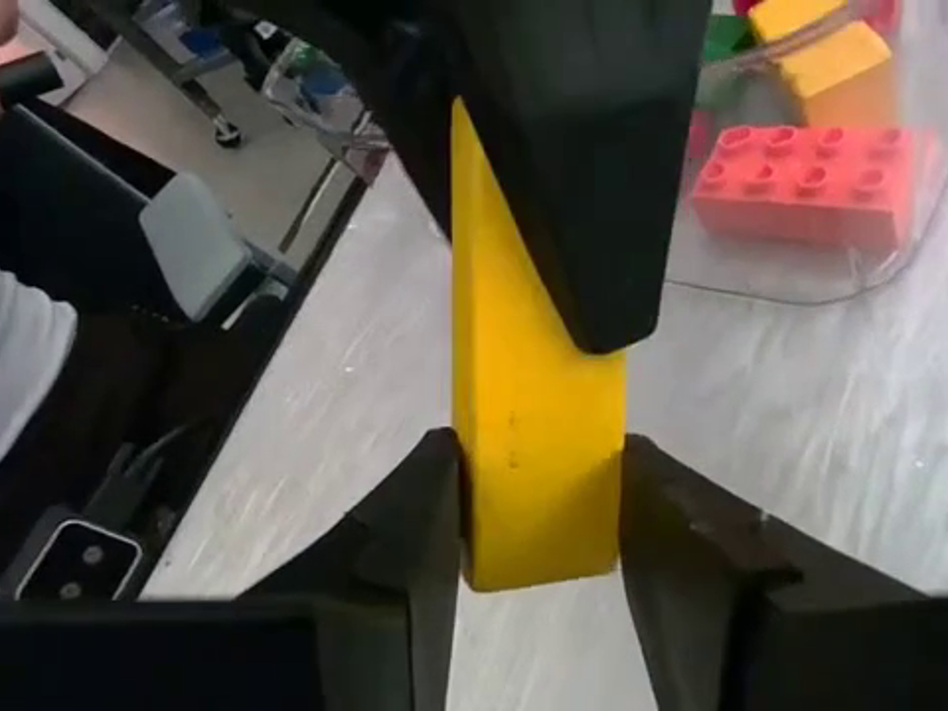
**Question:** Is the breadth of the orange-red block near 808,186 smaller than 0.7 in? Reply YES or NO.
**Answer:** NO.

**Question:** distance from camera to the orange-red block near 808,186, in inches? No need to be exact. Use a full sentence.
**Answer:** The orange-red block near 808,186 sits 8 in from the camera.

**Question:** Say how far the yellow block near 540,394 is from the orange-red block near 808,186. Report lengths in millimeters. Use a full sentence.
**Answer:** A string stretched from the yellow block near 540,394 to the orange-red block near 808,186 would measure 150 mm.

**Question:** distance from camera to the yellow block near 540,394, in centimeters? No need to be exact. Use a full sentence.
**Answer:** From the viewpoint of this photo, the yellow block near 540,394 is 10 cm away.

